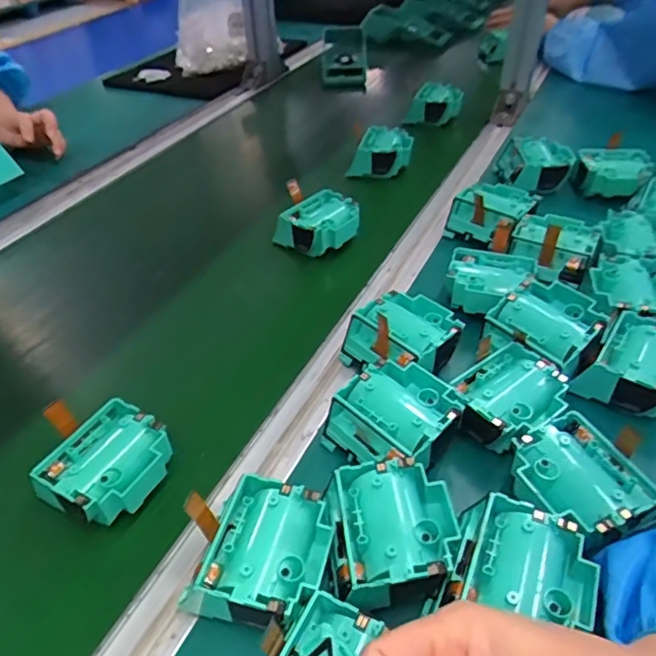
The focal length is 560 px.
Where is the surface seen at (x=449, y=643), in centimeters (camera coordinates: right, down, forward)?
(4.3, 11.2, 19.8)

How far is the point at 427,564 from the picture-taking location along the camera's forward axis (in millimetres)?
298

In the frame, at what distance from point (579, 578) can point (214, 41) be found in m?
1.05

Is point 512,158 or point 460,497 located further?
point 512,158

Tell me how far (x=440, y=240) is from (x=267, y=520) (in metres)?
0.39

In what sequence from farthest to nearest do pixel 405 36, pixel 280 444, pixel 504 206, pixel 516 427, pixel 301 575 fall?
pixel 405 36 > pixel 504 206 > pixel 280 444 > pixel 516 427 > pixel 301 575

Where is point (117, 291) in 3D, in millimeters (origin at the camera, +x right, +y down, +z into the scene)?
(-337, -58, 893)

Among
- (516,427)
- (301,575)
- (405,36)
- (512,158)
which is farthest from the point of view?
(405,36)

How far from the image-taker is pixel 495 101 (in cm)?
83.1

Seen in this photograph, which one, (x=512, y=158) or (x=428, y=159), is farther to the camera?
(x=428, y=159)

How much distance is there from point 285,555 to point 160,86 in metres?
0.96

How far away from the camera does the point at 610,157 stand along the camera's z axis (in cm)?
63.6

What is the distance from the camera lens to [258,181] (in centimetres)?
94.2

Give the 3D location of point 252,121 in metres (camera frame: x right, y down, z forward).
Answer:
(-0.139, -0.382, 1.030)

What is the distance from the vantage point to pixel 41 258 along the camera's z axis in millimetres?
856

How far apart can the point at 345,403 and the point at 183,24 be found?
92.9 cm

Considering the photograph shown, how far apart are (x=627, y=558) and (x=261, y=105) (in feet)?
3.19

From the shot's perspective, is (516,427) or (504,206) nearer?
(516,427)

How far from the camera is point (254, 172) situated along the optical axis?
3.131 ft

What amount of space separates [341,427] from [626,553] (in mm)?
185

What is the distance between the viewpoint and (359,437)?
384mm

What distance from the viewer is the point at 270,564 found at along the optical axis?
0.993 ft

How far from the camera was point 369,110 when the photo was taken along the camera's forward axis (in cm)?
104.9
